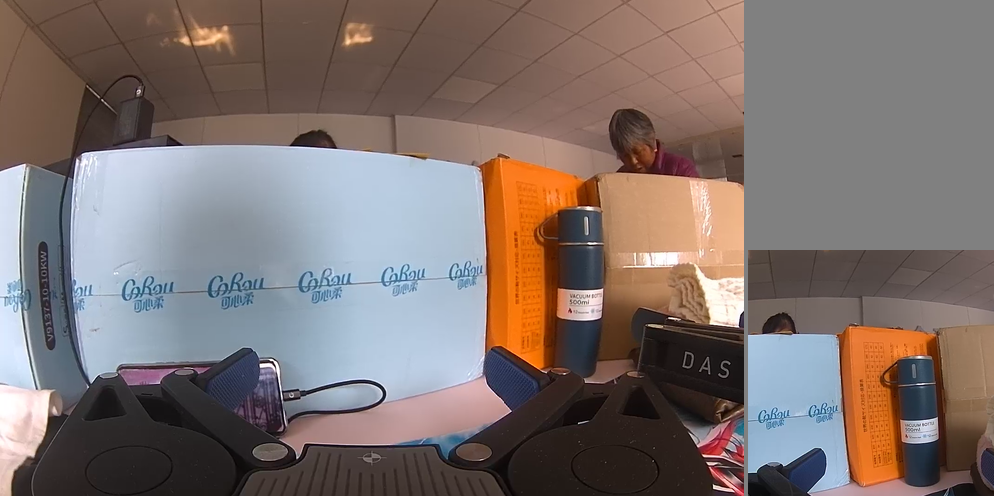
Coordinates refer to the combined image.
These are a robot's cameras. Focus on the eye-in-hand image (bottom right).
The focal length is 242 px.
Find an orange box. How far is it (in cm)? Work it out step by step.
Position in the image: (871, 403)
Opposite edges: (886, 328), (897, 478)
Span in pixels = sqrt((897 - 886)**2 + (478 - 328)**2) = 150 px
Real span ~ 29.1 cm
Depth = focal length * real span / span in pixels = 242 * 29.1 / 150 = 46.9 cm
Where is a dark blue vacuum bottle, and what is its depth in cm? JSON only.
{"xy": [919, 419], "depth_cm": 40.0}
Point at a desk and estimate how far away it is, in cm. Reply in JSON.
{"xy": [888, 493], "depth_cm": 37.7}
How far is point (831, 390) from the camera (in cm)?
41.6
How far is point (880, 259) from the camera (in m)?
2.96
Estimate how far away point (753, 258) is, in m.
2.28
